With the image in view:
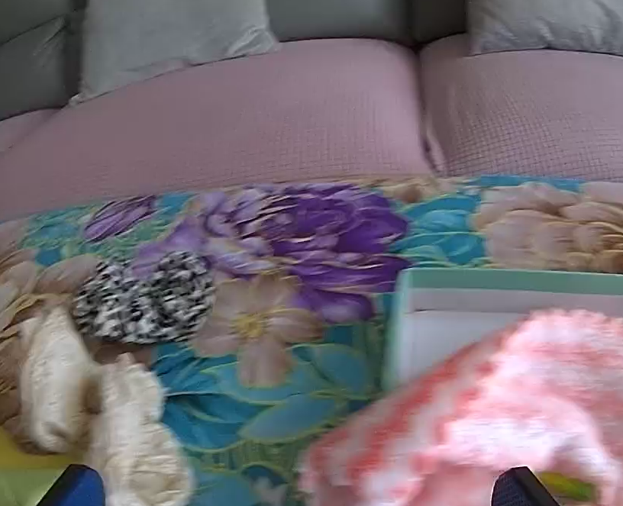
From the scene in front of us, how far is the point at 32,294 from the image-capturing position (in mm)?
343

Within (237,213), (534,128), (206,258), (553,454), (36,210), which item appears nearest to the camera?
(553,454)

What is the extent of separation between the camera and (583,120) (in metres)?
0.435

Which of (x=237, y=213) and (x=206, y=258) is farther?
(x=237, y=213)

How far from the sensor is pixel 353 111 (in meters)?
0.521

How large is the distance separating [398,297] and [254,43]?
66.1 centimetres

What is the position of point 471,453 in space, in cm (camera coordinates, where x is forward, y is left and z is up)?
(13.4, -5.2, -6.2)

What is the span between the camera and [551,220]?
30.8 cm

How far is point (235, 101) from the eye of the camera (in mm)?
578

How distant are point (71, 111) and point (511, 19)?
0.752 metres

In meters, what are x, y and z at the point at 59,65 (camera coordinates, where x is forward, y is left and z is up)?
(0.991, 0.614, 0.497)

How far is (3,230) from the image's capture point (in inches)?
17.82

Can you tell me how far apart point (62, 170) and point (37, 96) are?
0.660 meters

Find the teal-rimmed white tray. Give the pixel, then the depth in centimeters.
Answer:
(408, 289), 24.7 centimeters

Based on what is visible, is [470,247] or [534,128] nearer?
[470,247]

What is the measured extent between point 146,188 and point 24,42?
94.3cm

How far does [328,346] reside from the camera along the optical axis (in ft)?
0.837

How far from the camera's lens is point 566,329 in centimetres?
15.7
